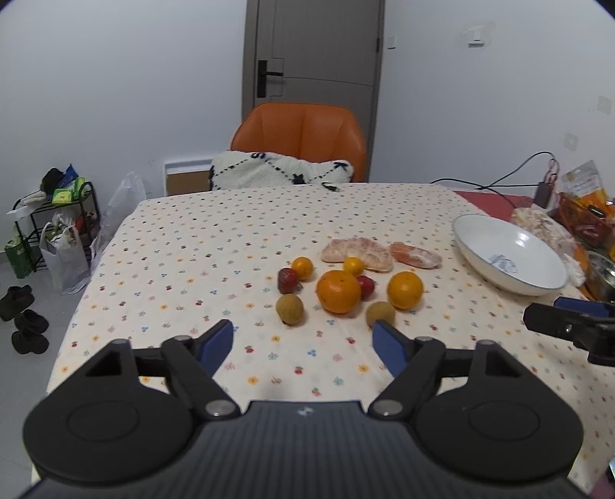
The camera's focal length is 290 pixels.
Hey, how wide's the larger orange @ column 338, row 290 (inches)?
1.6 inches
Pick the nearer of the larger orange @ column 338, row 290 and the rack.
the larger orange
